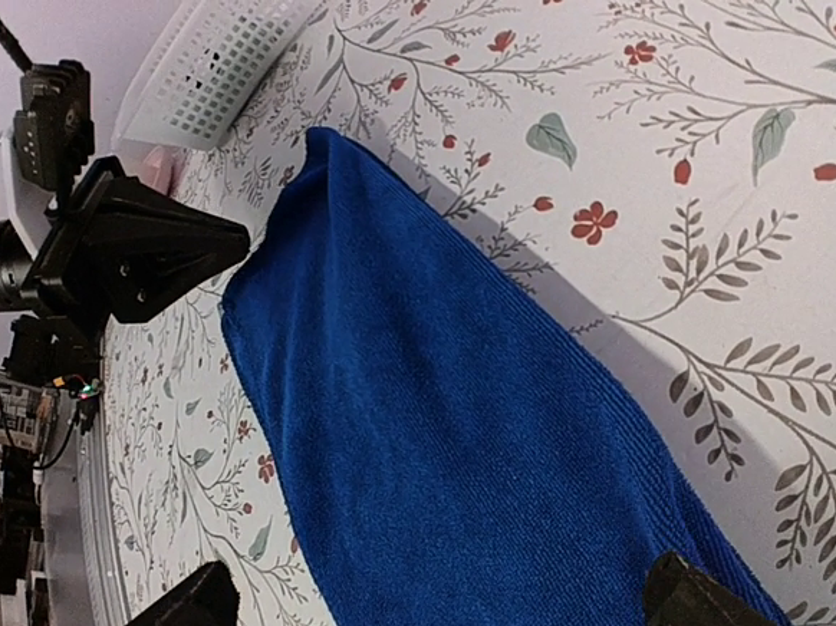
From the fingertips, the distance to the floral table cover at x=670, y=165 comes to 5.8 inches.
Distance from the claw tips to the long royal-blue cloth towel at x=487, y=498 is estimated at 2.4 inches.
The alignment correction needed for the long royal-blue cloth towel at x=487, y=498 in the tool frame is 0.6 inches right and 0.9 inches down.
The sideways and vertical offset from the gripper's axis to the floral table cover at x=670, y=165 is 3.1 inches right and 3.1 inches up.
